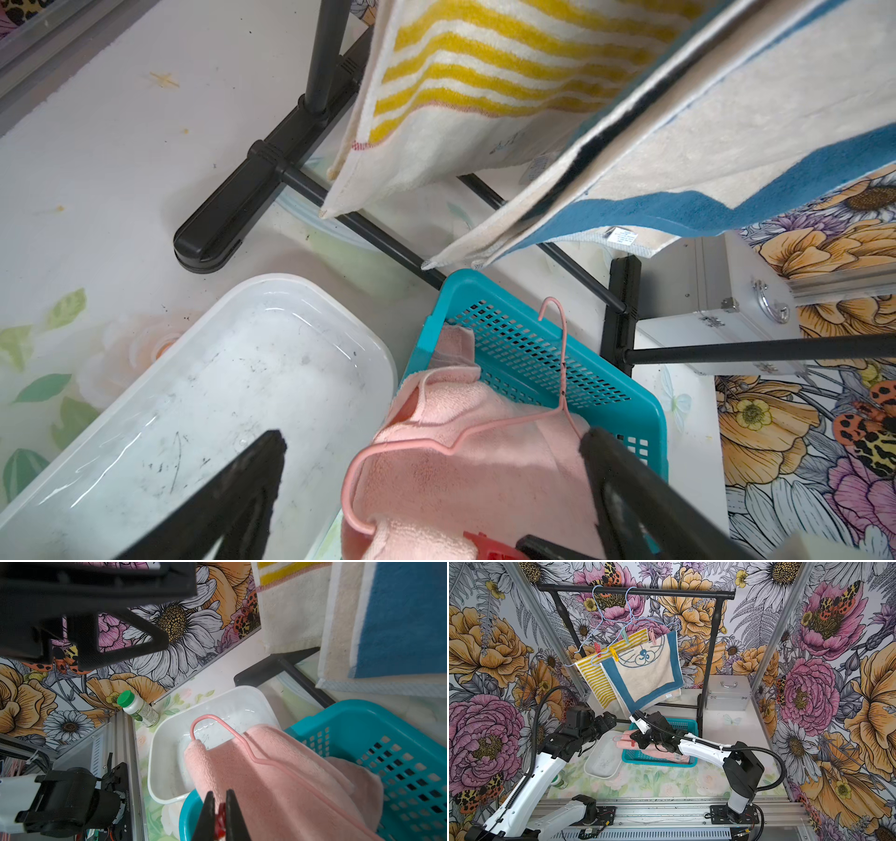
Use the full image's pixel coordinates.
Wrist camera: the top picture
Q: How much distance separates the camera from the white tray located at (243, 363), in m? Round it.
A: 0.29 m.
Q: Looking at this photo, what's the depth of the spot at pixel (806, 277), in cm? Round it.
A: 65 cm.
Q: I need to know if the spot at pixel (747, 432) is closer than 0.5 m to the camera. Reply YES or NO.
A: NO.
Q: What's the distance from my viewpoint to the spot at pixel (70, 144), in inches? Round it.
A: 11 in.
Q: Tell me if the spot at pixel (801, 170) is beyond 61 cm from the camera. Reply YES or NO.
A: NO.
